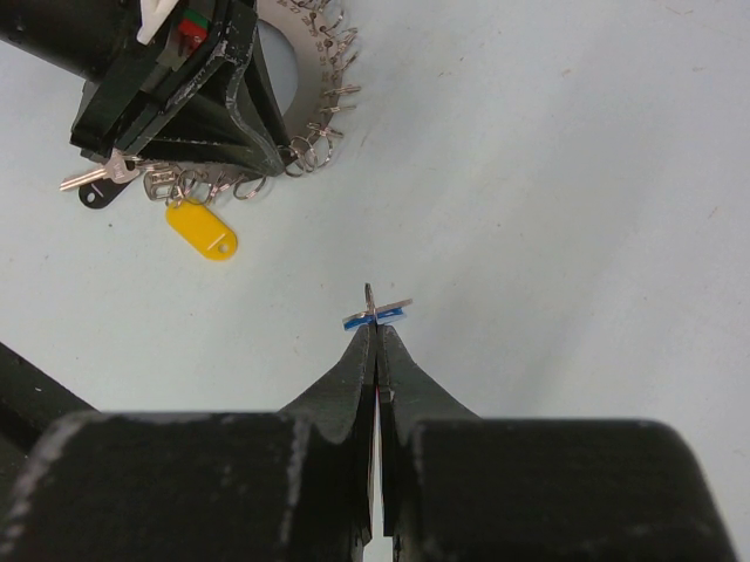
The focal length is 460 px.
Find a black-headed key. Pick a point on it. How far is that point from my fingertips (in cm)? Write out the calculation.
Where the fingertips would meet: pixel (376, 335), depth ≈ 14.9 cm
Black-headed key: pixel (100, 187), depth ≈ 28.4 cm
Ahead = object depth - fingertip depth = 28.4 - 14.9 = 13.5 cm
Right of the fingertips ≈ -17.4 cm
Down from the fingertips ≈ -7.7 cm
Total distance = √(ahead² + right² + down²) = √(13.5² + (-17.4)² + (-7.7)²) = 23.3 cm
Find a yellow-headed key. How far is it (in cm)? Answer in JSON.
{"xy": [202, 228], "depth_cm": 27.5}
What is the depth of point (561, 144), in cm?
27.2
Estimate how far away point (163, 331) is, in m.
0.273
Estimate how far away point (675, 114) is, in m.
0.271
